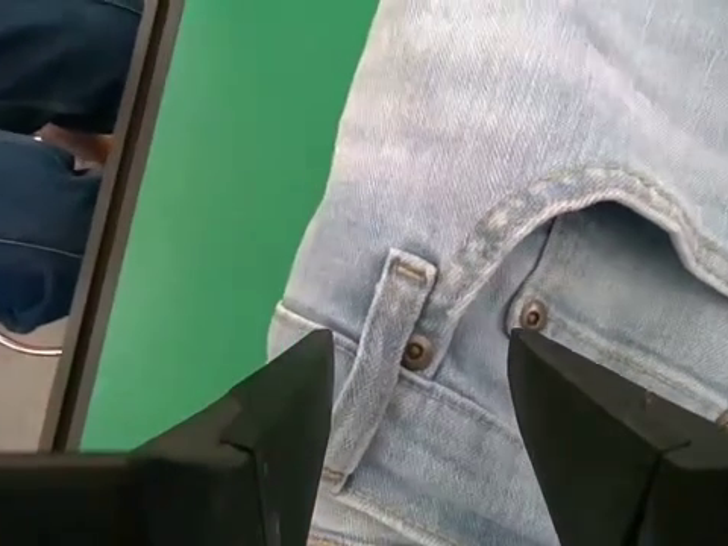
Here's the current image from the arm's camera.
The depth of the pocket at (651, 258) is 13.1 centimeters.
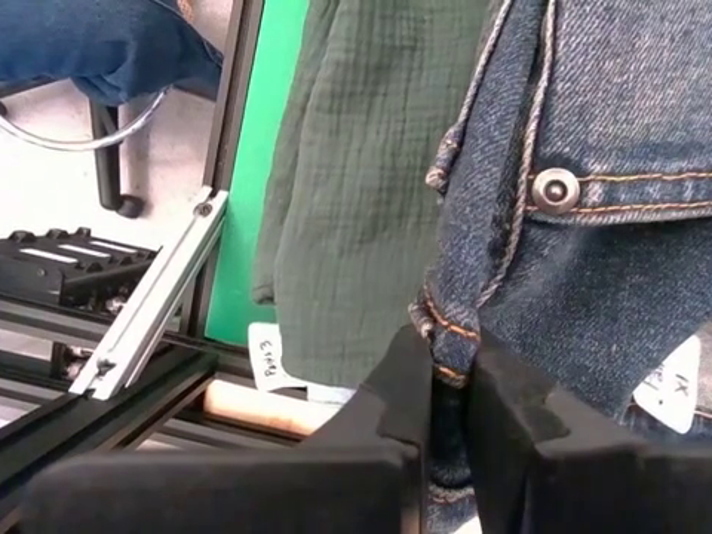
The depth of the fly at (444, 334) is 8.8 centimeters.
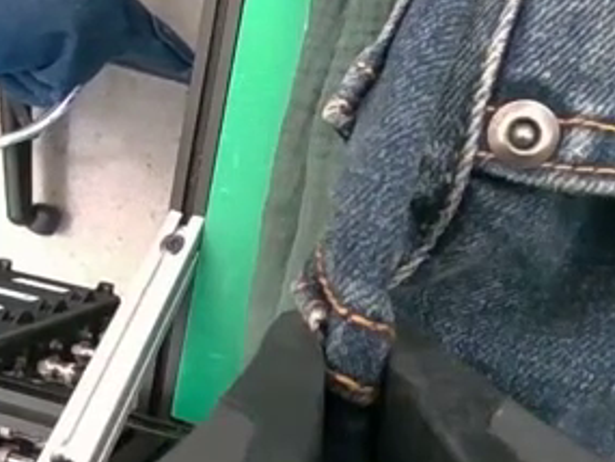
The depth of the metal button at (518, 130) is 10.4 centimeters.
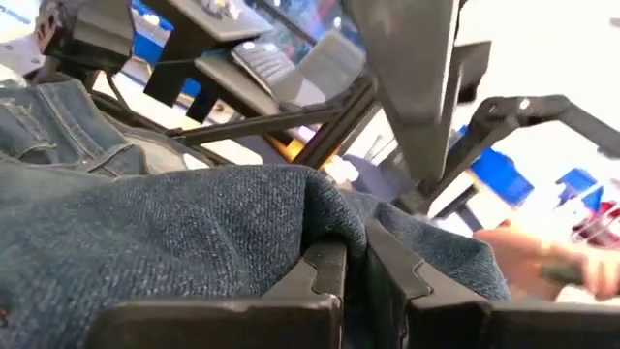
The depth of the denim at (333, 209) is 9.2 centimeters.
